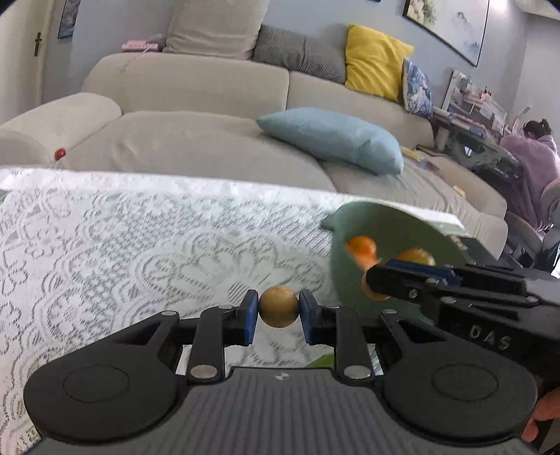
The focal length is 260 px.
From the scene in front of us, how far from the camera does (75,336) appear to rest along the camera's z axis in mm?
166

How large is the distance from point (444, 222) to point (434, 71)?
1415mm

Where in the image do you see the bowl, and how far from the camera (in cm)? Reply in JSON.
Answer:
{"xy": [392, 224], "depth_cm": 35.2}

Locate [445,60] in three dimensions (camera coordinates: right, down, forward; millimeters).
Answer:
(1143, -1212, 1249)

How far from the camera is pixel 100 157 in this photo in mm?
475

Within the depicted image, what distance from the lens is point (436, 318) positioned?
4.21 inches

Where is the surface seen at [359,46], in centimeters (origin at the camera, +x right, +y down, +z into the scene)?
(41.9, -101.1, 109.3)

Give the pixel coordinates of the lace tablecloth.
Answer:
(123,245)

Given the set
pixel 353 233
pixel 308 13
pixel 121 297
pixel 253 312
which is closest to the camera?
pixel 253 312

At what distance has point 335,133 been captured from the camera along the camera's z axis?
0.700 metres

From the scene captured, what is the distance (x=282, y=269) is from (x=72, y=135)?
73.0 centimetres

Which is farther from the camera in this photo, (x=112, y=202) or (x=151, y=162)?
(x=151, y=162)

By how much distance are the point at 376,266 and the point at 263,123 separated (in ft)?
2.201

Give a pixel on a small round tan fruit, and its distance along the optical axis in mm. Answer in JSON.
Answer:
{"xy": [279, 307], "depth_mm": 140}

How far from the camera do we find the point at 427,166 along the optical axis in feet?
3.455

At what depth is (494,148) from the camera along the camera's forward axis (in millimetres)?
1006

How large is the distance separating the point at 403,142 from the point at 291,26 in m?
0.910

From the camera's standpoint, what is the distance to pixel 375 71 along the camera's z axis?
1.144 meters

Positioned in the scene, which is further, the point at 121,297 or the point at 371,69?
the point at 371,69

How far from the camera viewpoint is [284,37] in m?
1.025
